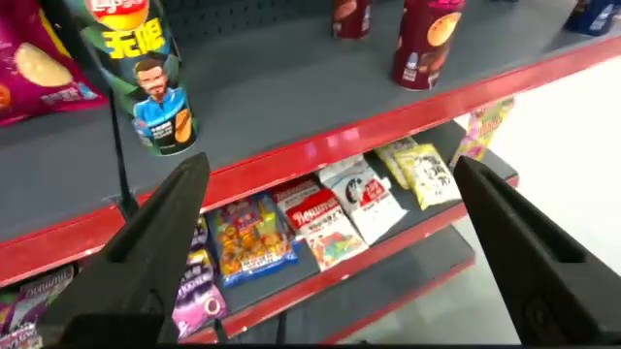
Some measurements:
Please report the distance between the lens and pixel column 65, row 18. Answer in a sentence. The z-distance from the camera to pixel column 65, row 18 is 42.4 centimeters.
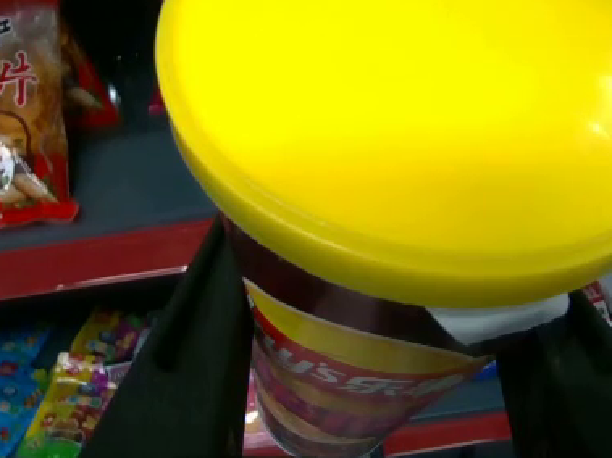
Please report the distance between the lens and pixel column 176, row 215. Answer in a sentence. The z-distance from the camera to pixel column 176, row 215 is 41.9 centimeters.
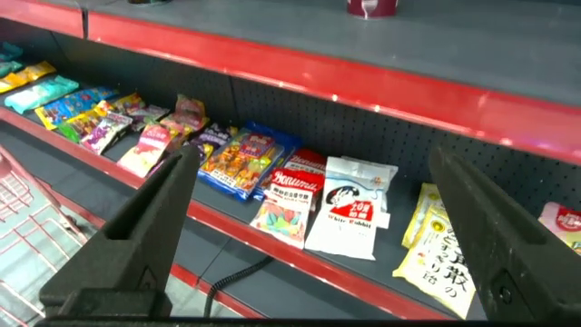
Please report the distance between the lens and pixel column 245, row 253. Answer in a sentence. The z-distance from the camera to pixel column 245, row 253 is 104.6 centimeters.
